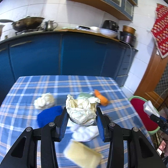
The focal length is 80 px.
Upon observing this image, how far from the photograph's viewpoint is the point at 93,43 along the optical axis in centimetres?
63.0

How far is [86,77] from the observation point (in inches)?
16.88

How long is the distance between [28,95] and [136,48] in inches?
60.28

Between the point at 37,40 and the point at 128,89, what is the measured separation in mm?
1595

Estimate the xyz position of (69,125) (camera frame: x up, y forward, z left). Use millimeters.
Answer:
(-104, 179, 36)

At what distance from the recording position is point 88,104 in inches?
4.00

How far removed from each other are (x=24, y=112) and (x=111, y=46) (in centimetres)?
88.9

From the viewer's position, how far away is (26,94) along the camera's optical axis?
10.47 inches

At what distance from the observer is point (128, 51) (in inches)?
37.57

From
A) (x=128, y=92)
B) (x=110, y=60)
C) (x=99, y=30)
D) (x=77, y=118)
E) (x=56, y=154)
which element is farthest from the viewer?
(x=128, y=92)

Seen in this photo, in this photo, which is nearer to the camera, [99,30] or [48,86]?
[48,86]

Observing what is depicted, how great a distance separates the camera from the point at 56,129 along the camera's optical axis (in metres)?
0.067

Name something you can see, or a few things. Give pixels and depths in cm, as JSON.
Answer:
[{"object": "crumpled cream paper ball", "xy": [83, 111], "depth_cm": 9.4}, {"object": "bin", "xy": [140, 109], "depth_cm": 40.4}, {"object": "bag", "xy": [149, 107], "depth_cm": 17.6}, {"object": "blue plaid table", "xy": [71, 82], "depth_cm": 37.2}]

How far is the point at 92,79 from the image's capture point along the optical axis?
426mm

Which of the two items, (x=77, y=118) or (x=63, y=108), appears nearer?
(x=77, y=118)

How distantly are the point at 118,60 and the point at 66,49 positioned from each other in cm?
70.1

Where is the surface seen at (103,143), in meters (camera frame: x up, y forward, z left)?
(-0.158, 0.163, -0.053)

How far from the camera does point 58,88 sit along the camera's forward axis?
323mm
